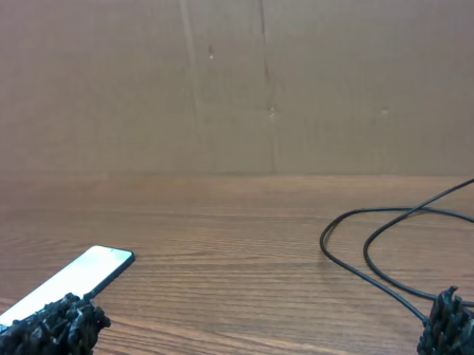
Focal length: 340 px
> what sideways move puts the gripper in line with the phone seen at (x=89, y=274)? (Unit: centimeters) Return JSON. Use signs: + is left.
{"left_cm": 21.4}
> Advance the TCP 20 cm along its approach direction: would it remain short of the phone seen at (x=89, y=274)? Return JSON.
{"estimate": true}
